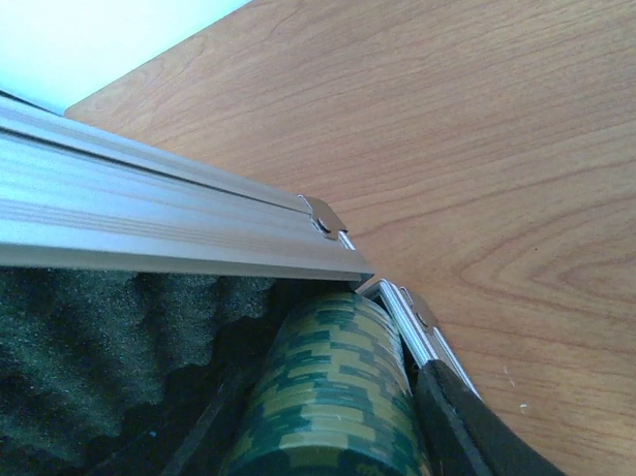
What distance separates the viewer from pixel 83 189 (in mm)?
61

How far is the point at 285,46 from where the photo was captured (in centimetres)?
25.9

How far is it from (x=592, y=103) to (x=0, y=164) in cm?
16.5

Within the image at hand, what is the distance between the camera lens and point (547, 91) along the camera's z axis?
149 millimetres

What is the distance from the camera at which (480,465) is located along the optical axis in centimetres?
5.5

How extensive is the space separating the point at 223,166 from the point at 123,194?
206 millimetres

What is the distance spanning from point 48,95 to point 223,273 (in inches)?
21.84

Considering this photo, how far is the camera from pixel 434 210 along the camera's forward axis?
16.5 centimetres

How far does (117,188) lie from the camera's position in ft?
0.22

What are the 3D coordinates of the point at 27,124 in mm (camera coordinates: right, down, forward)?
(-44, -17, 61)

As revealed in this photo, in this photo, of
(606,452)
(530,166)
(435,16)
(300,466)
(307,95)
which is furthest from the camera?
(307,95)

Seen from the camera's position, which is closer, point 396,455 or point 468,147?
point 396,455

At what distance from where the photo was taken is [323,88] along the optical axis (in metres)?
0.23

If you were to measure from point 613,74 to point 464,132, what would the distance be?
5.2 cm

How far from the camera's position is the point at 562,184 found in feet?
0.45

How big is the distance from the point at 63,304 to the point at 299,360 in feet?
0.18

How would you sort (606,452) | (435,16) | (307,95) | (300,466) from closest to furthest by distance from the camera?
(300,466) → (606,452) → (435,16) → (307,95)

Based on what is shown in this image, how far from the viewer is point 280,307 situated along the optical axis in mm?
140

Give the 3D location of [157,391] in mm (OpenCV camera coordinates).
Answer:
(-64, 61, 161)

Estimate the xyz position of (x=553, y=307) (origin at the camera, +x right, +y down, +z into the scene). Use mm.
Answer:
(77, 23, 130)

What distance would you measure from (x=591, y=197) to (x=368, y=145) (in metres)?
0.10

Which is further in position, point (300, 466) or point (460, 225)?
point (460, 225)

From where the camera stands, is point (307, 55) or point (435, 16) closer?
point (435, 16)
